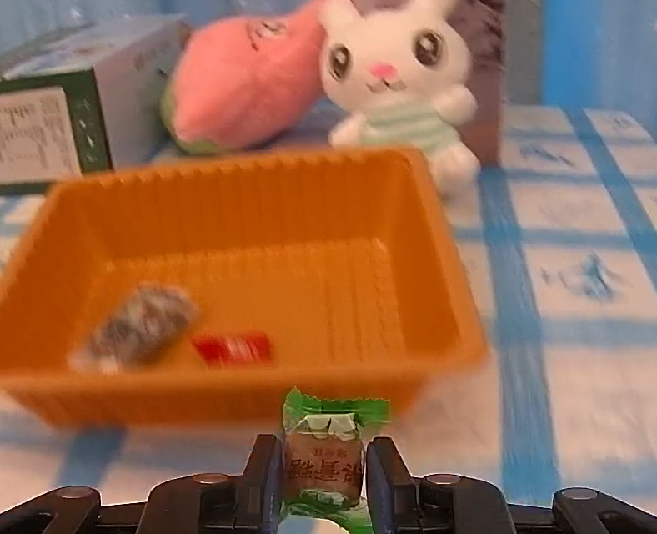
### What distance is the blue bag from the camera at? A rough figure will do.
blue bag not found

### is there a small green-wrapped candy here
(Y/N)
Y

